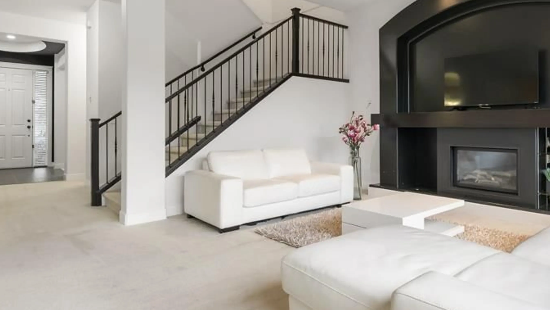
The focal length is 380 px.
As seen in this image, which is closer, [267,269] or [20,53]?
[267,269]

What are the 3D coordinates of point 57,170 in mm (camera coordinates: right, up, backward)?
(-4709, -309, -9052)

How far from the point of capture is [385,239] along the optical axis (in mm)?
1781

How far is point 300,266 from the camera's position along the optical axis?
5.39 ft

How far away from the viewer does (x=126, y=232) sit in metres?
3.71

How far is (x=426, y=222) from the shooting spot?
3413mm

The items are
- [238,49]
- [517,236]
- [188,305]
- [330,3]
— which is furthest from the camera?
[238,49]

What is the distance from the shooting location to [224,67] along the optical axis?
6.82m

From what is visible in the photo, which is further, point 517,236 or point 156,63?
point 156,63

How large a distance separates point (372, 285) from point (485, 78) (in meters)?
3.66

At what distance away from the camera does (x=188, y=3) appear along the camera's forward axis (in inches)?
245

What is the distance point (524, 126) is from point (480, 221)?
1.09 metres

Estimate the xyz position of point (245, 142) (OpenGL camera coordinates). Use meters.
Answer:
(-0.36, 0.17, -5.05)

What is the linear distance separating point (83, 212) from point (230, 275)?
277cm

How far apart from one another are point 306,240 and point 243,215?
2.62ft

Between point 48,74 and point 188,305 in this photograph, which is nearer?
point 188,305

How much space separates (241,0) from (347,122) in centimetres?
282

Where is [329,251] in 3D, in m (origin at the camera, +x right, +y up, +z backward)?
(0.24, -0.42, -1.66)

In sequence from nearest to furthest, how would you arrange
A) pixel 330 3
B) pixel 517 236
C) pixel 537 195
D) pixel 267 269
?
pixel 267 269 → pixel 517 236 → pixel 537 195 → pixel 330 3

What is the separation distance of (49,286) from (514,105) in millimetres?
4399

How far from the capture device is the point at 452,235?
3111mm

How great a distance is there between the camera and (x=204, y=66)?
6569 millimetres

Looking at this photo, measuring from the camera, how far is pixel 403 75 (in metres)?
5.12
